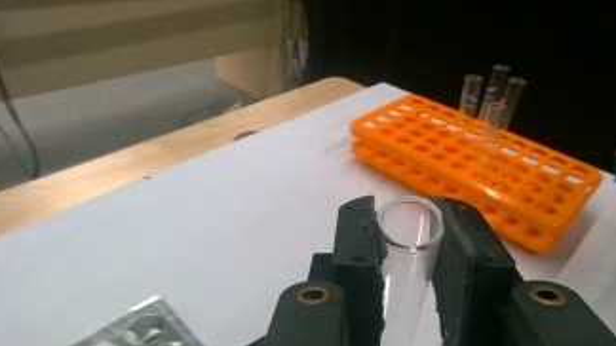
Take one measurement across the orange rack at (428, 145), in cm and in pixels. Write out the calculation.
Real size ≈ 24.0 cm
Edges: (361, 116), (575, 214)
Apparent size = √((575 - 361)² + (214 - 116)²) = 235 px
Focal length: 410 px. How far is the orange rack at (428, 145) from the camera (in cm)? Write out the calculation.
Distance from the camera = focal length · real size / apparent size = 410 · 24.0 / 235 = 41.9 cm
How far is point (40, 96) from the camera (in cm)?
182.7
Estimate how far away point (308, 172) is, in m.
0.453
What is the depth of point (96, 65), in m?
1.324
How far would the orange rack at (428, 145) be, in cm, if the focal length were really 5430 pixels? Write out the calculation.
Distance from the camera = focal length · real size / apparent size = 5430 · 24.0 / 235 = 554.6 cm
